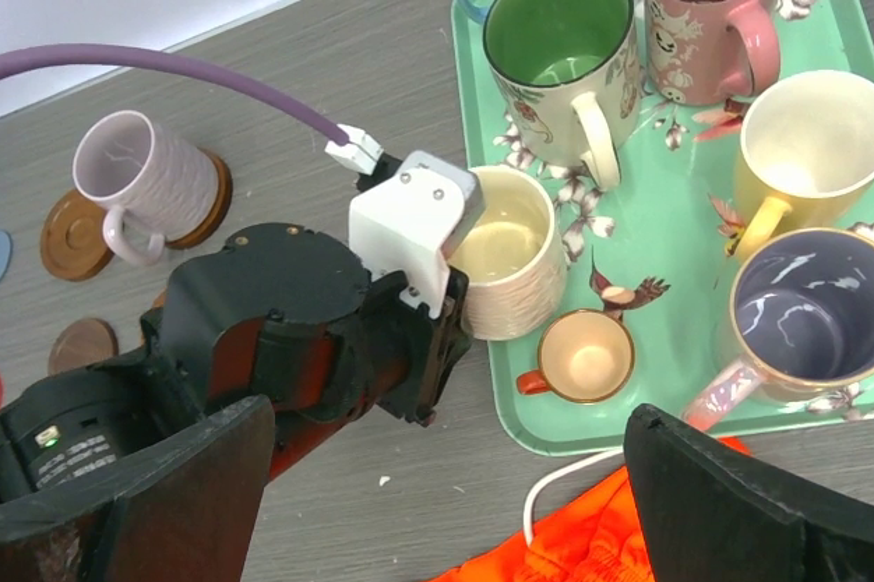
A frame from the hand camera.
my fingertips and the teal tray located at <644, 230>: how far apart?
36.6cm

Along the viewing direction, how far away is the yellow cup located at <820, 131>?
37.8cm

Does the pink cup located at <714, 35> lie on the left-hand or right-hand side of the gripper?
Right

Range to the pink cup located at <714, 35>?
39.1cm

